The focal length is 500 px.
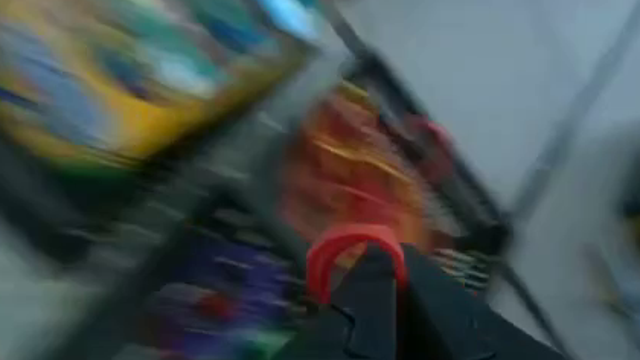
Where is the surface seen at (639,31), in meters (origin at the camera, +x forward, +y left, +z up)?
(2.977, -2.029, 0.944)

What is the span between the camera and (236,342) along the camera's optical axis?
22.2cm

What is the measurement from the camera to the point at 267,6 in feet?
0.57

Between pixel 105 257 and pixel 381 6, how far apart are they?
173.0 cm

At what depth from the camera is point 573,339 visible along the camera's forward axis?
196.6 cm

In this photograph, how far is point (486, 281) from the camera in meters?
0.29

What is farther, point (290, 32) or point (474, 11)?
point (474, 11)

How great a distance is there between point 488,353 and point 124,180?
177 millimetres

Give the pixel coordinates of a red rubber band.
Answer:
[355, 255]

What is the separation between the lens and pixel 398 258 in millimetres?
94

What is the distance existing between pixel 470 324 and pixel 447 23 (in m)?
2.07

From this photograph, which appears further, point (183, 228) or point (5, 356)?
point (5, 356)

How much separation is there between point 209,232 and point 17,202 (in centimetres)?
7.6

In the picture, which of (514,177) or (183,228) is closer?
(183,228)

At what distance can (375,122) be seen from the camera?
29.1 cm

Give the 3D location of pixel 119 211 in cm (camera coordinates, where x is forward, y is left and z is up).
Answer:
(20.5, 8.1, -1.3)

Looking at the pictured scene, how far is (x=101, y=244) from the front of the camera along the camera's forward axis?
20.6cm

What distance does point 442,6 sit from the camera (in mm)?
1969
